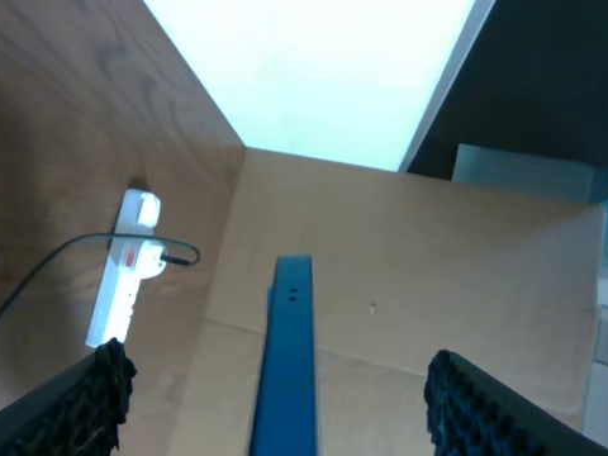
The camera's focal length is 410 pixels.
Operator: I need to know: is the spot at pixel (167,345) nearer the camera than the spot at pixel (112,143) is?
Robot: no
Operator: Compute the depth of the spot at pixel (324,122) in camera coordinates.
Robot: about 72.3 cm
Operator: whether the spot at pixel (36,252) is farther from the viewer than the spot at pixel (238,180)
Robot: no
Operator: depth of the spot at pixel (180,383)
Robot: about 85.5 cm
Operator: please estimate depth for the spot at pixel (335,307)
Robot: about 87.8 cm
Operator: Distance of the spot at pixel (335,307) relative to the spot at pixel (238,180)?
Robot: about 36.2 cm
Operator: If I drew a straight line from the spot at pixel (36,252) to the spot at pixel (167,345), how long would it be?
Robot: about 41.9 cm
